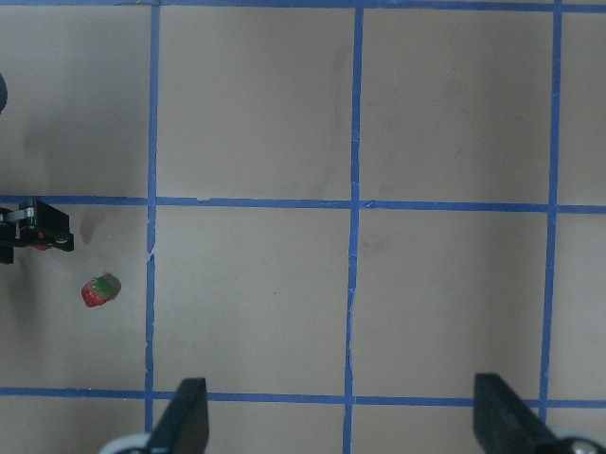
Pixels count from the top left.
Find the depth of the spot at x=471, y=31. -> Estimated at 52.1 cm.
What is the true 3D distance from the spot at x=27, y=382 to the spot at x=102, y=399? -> Just about 9.5 cm.
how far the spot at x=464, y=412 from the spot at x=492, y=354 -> Close to 8.0 cm.
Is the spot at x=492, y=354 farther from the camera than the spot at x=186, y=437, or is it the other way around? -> The spot at x=492, y=354 is the farther one.
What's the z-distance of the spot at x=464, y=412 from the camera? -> Maybe 53.4 cm.
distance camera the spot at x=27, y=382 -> Roughly 53.7 cm from the viewpoint.
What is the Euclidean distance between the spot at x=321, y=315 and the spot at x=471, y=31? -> My estimate is 38.4 cm.
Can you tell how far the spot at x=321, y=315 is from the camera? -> Its depth is about 53.3 cm.
